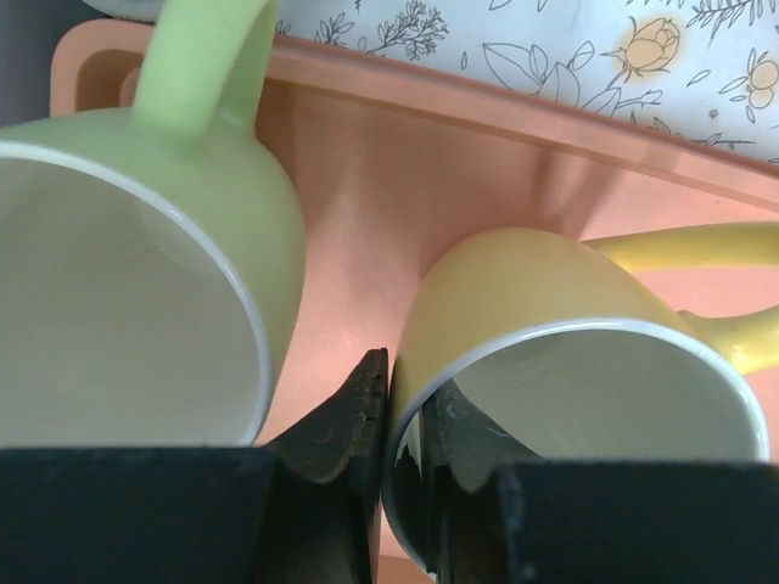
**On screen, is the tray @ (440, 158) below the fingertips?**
nope

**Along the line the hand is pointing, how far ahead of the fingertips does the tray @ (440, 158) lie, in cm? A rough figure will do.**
~8 cm

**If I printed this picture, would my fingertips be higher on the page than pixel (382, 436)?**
yep

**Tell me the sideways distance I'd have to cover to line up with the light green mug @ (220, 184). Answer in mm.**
left: 36 mm

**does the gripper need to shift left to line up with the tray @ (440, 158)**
nope

